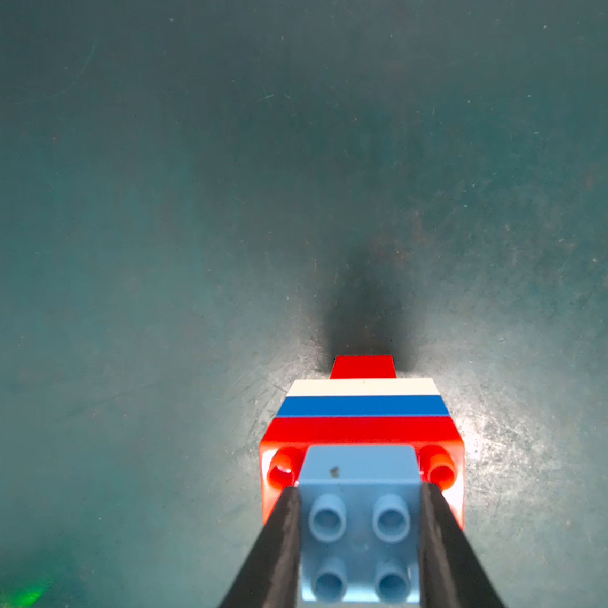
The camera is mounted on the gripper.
Can you tell how far the light-blue square brick located at <359, 527> is from the camera? 0.086 meters.
